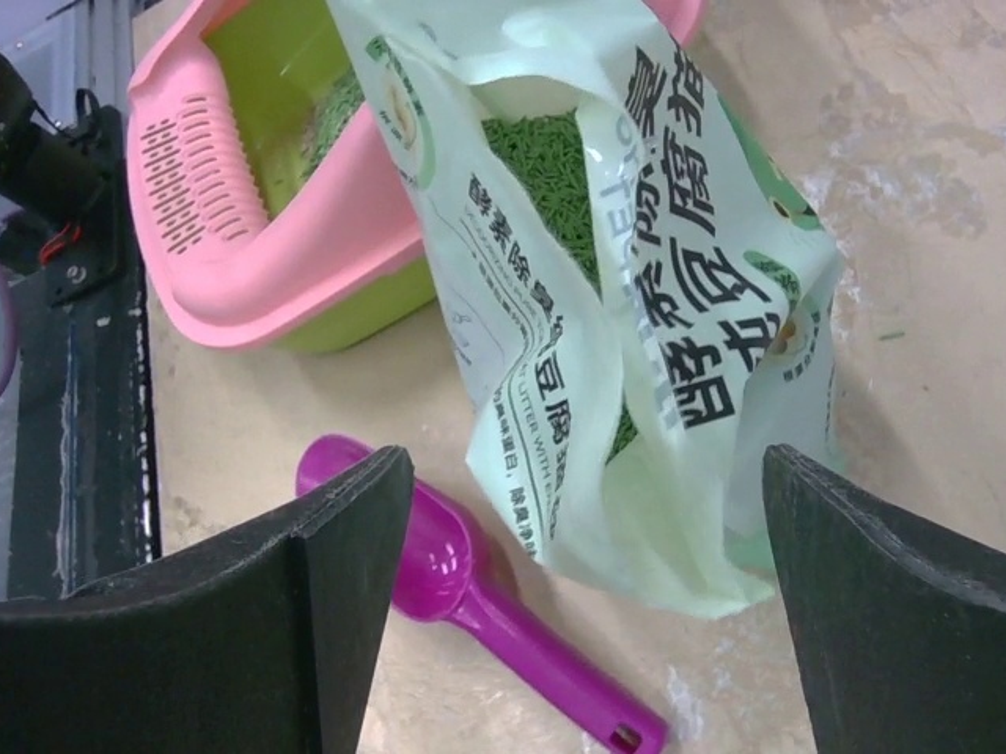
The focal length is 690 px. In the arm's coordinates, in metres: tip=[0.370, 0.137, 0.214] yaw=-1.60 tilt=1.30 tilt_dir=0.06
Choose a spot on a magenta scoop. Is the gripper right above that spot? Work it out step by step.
Magenta scoop: at (448, 589)
Where the gripper would land: (609, 479)
Offset right in the image ≈ -0.122 m
Offset up in the image ≈ -0.008 m
Image right, in the arm's axes = (cos(yaw), sin(yaw)) = (cos(-1.60), sin(-1.60)) = (-0.029, -1.000)
Image up, in the arm's axes = (-sin(yaw), cos(yaw)) = (1.000, -0.029)
Move = offset right × image right + offset up × image up = -0.122 × (-0.029, -1.000) + (-0.008) × (1.000, -0.029) = (-0.004, 0.122) m
New position = tip + move = (0.370, 0.137) + (-0.004, 0.122) = (0.366, 0.259) m
Length of the move = √((-0.004)² + 0.122²) = 0.122 m
Lined up (within 0.02 m)? 0.122 ≥ 0.02, so no
